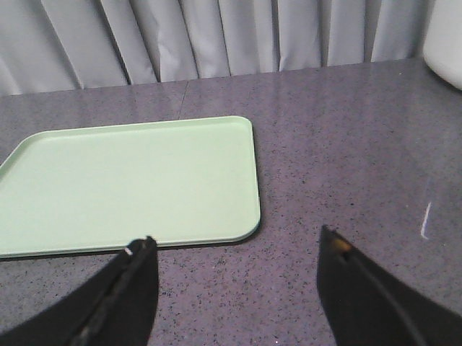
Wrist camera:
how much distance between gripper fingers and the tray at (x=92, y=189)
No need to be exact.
around 0.41 meters
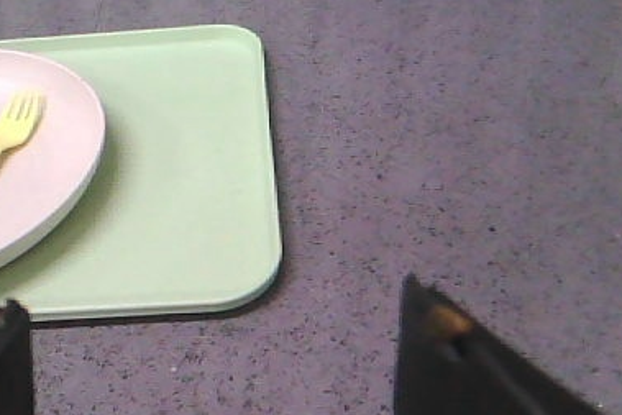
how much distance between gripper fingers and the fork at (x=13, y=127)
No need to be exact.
around 0.42 meters
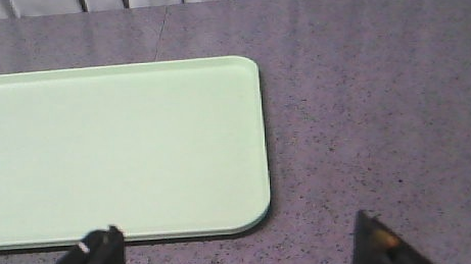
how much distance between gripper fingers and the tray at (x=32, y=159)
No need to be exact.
around 0.41 meters
